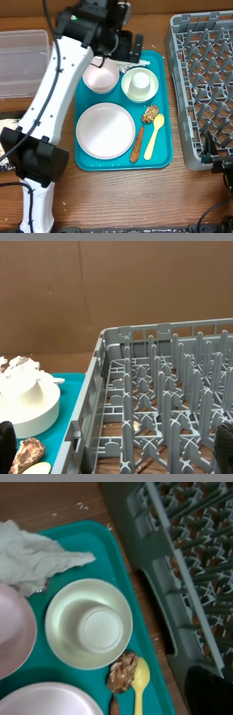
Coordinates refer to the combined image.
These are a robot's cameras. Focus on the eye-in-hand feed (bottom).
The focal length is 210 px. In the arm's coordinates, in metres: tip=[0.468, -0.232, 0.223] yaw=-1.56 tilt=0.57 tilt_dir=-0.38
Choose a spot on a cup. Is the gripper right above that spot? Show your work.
Cup: at (98, 628)
Going straight down, the gripper lands at: (51, 634)
Error right in the picture ≈ 0.050 m
Error up in the picture ≈ 0.010 m
Picture right, in the arm's axes = (cos(yaw), sin(yaw)) = (cos(-1.56), sin(-1.56)) = (0.011, -1.000)
Picture up, in the arm's axes = (-sin(yaw), cos(yaw)) = (1.000, 0.011)
Move = error right × picture right + error up × picture up = 0.050 × (0.011, -1.000) + 0.010 × (1.000, 0.011) = (0.011, -0.050) m
New position = tip + move = (0.468, -0.232) + (0.011, -0.050) = (0.479, -0.282) m
Distance to move = √(0.011² + (-0.050)²) = 0.051 m
Lined up (within 0.02 m)? 0.051 ≥ 0.02, so no
